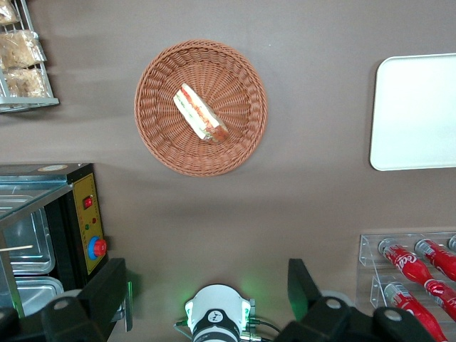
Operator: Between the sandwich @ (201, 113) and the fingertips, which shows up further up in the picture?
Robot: the sandwich @ (201, 113)
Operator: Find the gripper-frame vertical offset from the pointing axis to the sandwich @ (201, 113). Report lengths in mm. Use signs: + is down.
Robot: -108
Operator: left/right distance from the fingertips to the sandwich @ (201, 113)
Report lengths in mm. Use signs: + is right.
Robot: -44
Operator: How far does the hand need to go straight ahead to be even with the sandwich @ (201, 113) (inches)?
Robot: 16.6
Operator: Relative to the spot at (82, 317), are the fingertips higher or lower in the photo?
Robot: higher
